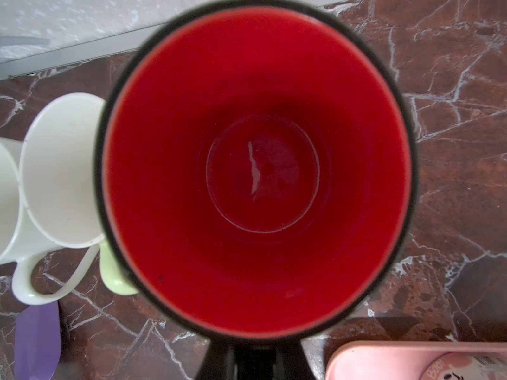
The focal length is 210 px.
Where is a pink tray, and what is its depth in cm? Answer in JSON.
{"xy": [389, 360], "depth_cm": 17.7}
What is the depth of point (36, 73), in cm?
26.5
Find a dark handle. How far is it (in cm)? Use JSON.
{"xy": [233, 362], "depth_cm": 6.0}
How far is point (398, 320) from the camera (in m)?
0.179
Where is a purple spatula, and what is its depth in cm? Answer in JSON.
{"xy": [38, 325], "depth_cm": 24.4}
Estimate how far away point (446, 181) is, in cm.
17.5
